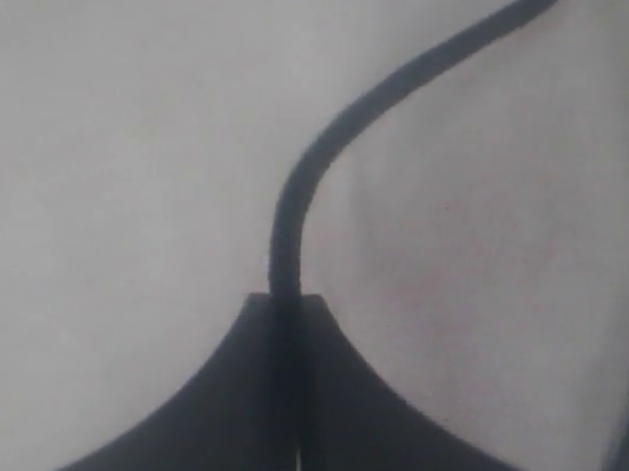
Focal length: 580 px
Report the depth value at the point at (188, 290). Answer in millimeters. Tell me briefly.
The point at (188, 290) sits about 219 mm away.

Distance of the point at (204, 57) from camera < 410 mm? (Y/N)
Y

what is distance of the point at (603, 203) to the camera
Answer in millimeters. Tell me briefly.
I'd say 191 mm.

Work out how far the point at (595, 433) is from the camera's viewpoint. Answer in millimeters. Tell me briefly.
198 mm.

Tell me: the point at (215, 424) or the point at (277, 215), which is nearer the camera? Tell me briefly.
Pretty sure it's the point at (215, 424).

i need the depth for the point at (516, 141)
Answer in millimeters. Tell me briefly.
It's about 193 mm away.

